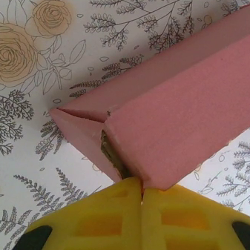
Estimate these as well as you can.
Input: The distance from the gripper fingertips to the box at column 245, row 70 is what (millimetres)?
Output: 59 millimetres.
